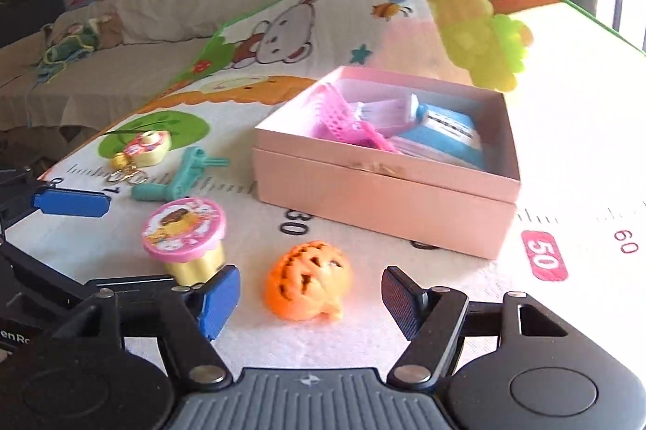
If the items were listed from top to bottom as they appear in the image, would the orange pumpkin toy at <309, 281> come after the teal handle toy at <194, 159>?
Yes
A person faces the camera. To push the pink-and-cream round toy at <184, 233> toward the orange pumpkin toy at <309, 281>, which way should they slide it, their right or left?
Left
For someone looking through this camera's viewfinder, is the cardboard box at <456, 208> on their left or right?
Right
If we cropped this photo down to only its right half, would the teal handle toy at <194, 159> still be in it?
No
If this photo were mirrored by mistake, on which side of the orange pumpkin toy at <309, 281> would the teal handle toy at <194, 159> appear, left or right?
Right
